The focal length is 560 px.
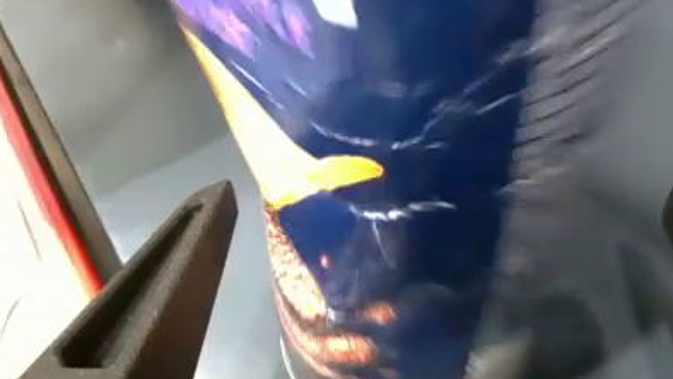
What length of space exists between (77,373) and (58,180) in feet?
0.56

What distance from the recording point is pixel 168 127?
0.23m

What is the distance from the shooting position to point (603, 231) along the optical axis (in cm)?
17.8

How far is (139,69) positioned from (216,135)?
6.0 centimetres

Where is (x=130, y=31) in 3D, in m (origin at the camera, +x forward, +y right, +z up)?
(0.277, -0.094, 0.073)

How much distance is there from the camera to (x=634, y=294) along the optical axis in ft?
0.53

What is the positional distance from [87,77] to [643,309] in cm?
23.9

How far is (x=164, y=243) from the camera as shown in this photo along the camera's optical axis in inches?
4.09

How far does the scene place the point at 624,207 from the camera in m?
0.18

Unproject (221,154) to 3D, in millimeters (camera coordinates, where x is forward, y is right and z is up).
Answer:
(217, -42, 13)

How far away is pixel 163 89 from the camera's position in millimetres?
248

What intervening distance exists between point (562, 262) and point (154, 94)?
6.93 inches

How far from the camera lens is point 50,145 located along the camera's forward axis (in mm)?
246

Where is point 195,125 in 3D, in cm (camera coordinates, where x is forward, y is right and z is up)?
(23.0, -5.4, 2.5)

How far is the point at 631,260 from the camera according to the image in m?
0.17

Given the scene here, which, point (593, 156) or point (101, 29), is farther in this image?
point (101, 29)

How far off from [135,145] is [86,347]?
15.3 centimetres

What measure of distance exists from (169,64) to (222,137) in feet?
0.19

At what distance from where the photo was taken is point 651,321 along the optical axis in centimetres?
15.4
